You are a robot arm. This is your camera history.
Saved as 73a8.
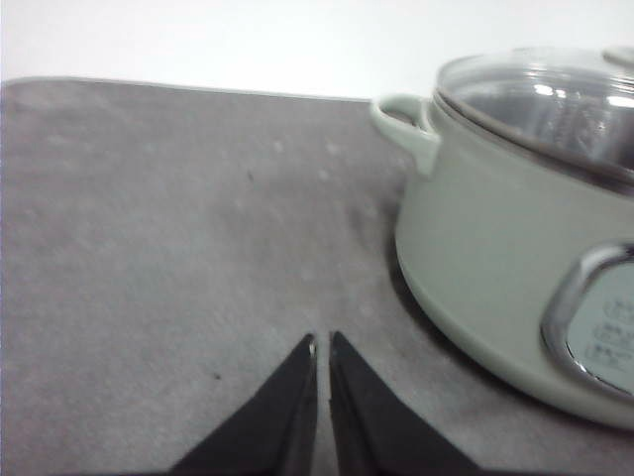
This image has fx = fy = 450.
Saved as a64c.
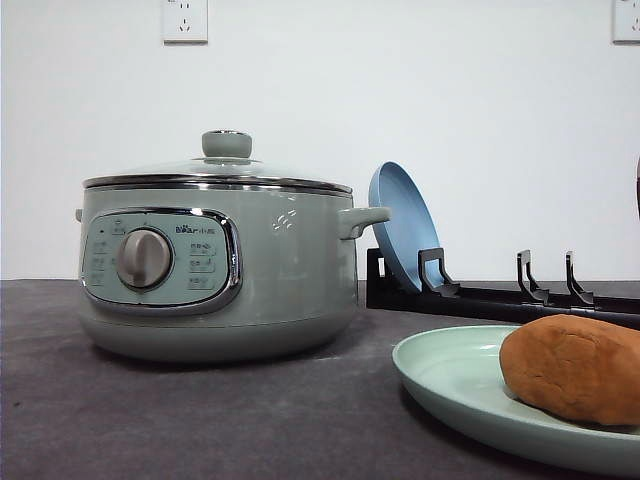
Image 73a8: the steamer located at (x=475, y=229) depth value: 230 millimetres.
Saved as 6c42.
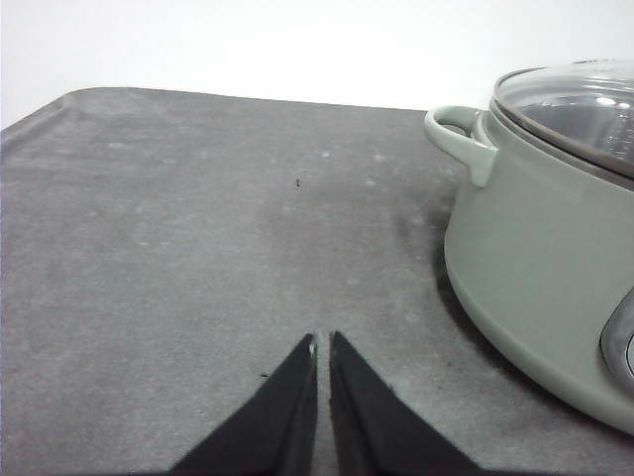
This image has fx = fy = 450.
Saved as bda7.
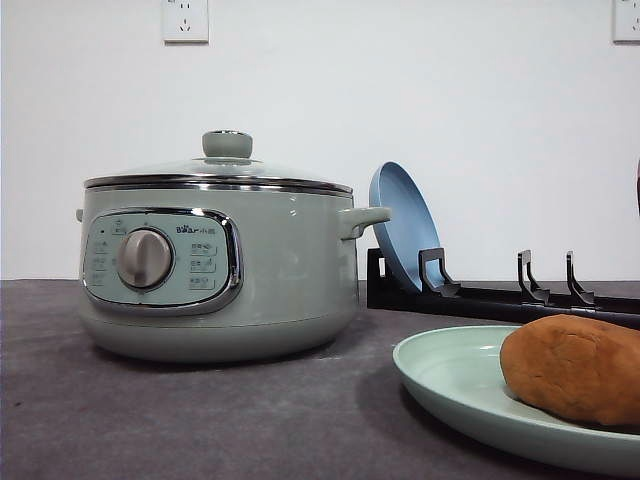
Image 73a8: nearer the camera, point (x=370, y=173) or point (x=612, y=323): Point (x=612, y=323).
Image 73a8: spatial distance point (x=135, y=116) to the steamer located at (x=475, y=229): 499 millimetres.
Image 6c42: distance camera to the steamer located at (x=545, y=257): 221 millimetres.
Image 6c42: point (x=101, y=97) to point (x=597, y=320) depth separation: 465 millimetres.
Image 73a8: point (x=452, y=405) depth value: 253 millimetres.
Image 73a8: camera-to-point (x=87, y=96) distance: 626 millimetres.
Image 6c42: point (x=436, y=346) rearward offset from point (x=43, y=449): 76 millimetres.
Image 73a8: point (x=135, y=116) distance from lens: 579 millimetres.
